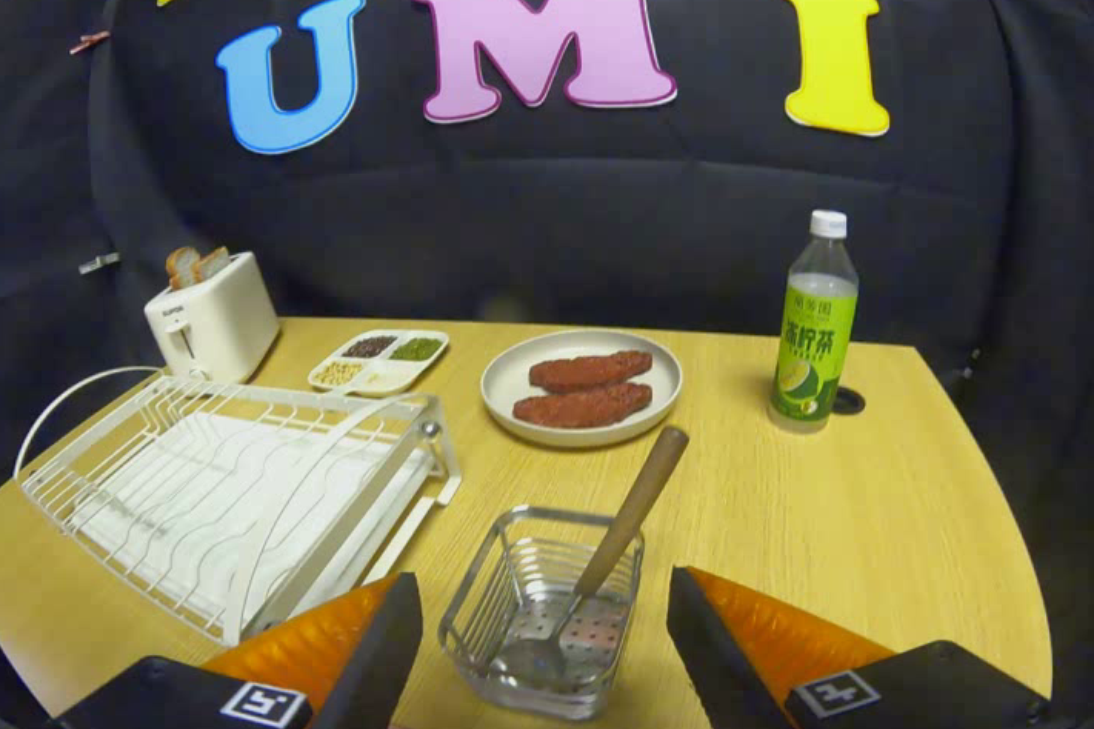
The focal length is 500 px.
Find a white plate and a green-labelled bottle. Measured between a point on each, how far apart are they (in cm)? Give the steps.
White plate: at (591, 340), depth: about 56.8 cm
Green-labelled bottle: at (817, 322), depth: about 35.4 cm
Difference in the image plane: about 16.2 cm
Depth difference = 56.8 - 35.4 = 21.4 cm
Straight-line distance = sqrt(difference in the image plane^2 + depth difference^2) = sqrt(16.2^2 + 21.4^2) = 26.8 cm
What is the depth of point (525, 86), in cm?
56.8
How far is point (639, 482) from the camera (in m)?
0.221
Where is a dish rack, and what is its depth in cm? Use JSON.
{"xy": [236, 491], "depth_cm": 40.3}
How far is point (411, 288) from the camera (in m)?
0.775
